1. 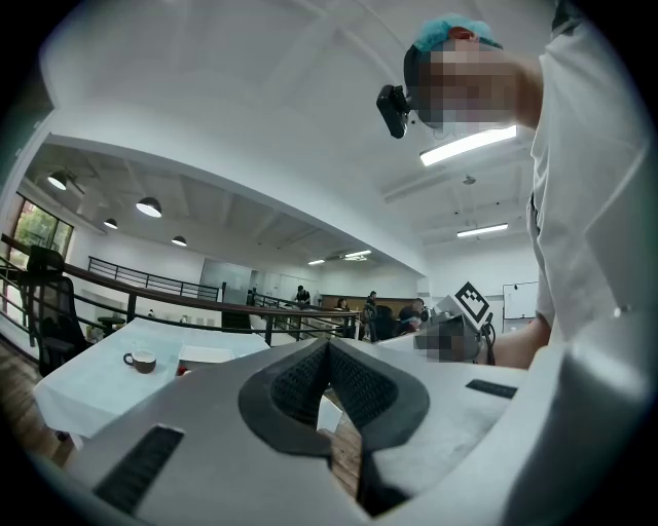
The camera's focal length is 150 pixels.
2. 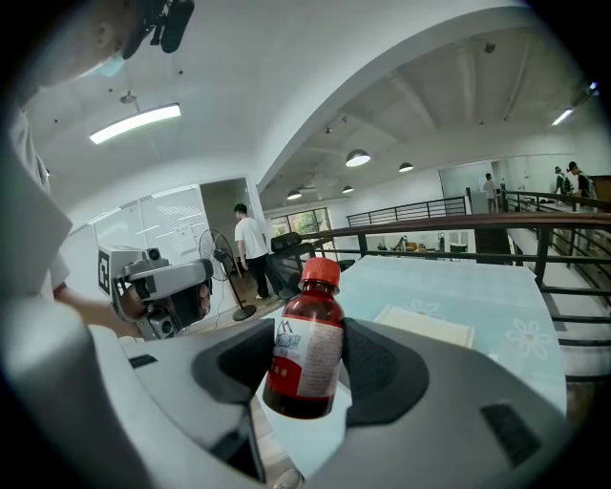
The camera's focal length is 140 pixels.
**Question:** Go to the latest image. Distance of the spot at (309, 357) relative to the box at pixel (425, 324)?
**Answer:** 0.38 metres.

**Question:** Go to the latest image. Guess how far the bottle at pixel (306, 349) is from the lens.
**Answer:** 0.09 metres.

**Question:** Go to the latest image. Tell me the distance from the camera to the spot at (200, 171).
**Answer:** 2.06 metres.

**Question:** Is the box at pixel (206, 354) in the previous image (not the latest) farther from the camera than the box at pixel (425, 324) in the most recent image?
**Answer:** Yes.

